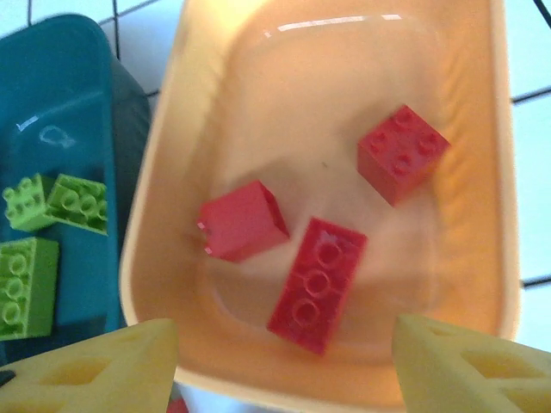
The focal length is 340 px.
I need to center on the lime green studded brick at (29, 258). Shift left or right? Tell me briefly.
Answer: My answer: left.
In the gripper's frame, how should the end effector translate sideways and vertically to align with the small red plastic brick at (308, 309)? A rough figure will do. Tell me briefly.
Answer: Shift 15 millimetres to the right and 50 millimetres down.
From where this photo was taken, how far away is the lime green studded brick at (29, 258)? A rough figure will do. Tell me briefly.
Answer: About 232 millimetres.
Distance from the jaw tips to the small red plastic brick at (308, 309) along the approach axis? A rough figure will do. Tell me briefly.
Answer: 64 millimetres in the pointing direction.
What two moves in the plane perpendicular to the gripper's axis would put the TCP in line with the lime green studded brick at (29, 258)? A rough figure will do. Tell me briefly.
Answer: It's 171 millimetres to the left and 61 millimetres down.
